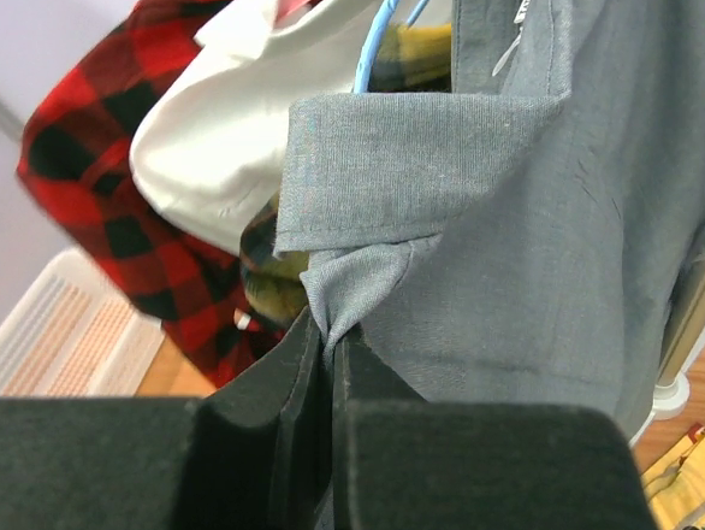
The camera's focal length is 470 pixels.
Not the pixel distance, the real one: how far is the surface at column 686, row 455 from the surface at column 454, row 255?
Options: 440mm | 230mm
Answer: 440mm
What's the range from the camera to the surface at column 454, row 255?
Options: 162mm | 231mm
Answer: 162mm
From this vantage point, how far off is the surface at column 249, row 157?
Options: 323mm | 206mm | 131mm | 84mm
Answer: 323mm
Estimate the true distance between the surface at column 347, row 371 and the surface at column 249, row 157.
Options: 259mm | 91mm | 154mm
Answer: 259mm
Between the surface at column 686, row 455 and the surface at column 347, row 371, which is further from where the shot was taken?
Options: the surface at column 347, row 371 | the surface at column 686, row 455
Answer: the surface at column 686, row 455
depth from camera for the surface at column 384, row 136
Options: 125mm | 30mm | 61mm | 257mm
Answer: 125mm
What's the spatial distance between the surface at column 164, row 124 and the surface at column 466, row 246?
Options: 261mm | 180mm
Answer: 261mm
The surface at column 466, row 246 nearer to the lens than the surface at column 164, row 124?
Options: Yes | No
Answer: Yes
